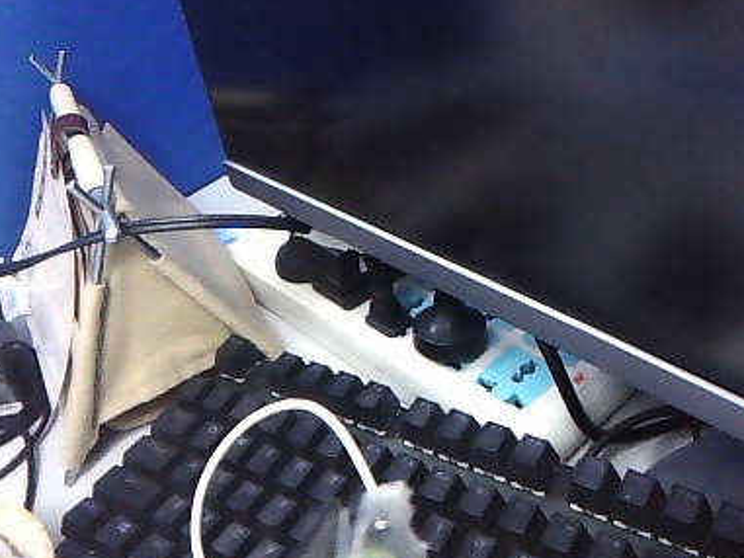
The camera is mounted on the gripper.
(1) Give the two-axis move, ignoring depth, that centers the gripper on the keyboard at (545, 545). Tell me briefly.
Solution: Needs 4.9 cm right and 22.4 cm down to point at the keyboard at (545, 545).
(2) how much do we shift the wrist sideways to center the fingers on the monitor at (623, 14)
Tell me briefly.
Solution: Approximately 5.5 cm right.
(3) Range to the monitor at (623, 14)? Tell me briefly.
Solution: It's roughly 22.7 cm from the lens.
